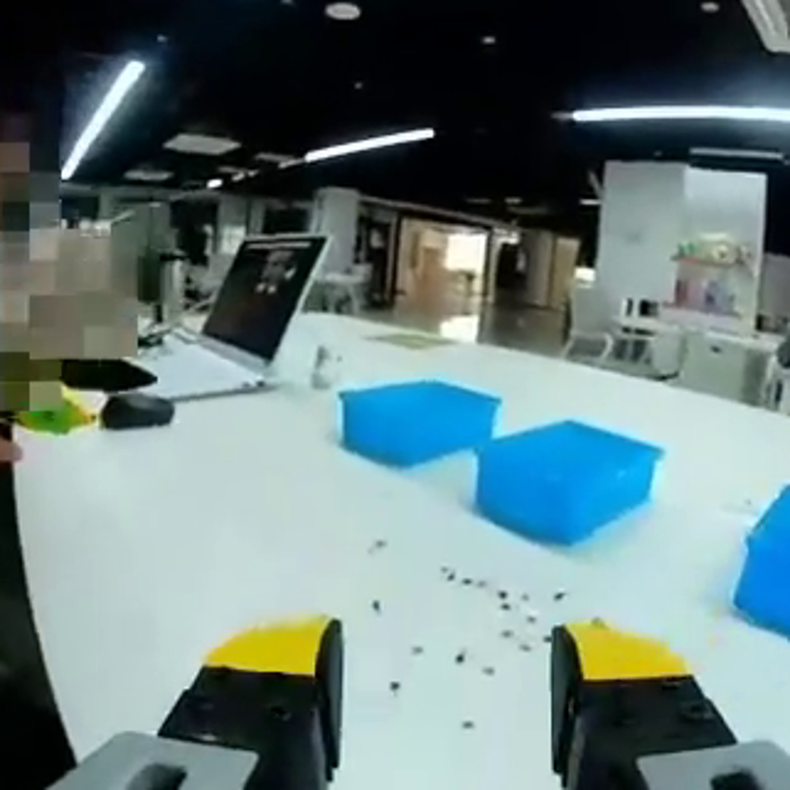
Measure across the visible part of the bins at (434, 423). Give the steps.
True size ≈ 18.1 cm
Edge pixels: (340, 423), (495, 423)
Apparent size = 495 − 340 = 155 px
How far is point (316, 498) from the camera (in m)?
0.434
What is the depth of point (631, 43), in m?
2.587
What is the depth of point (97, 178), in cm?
423.4
